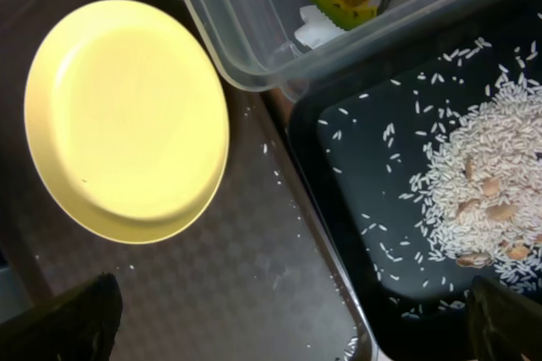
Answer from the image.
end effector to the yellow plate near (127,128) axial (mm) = 205
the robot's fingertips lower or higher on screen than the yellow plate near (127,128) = lower
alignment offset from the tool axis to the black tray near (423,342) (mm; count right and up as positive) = 95, -139
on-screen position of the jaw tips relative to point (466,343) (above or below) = above
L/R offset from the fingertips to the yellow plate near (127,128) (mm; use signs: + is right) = -134
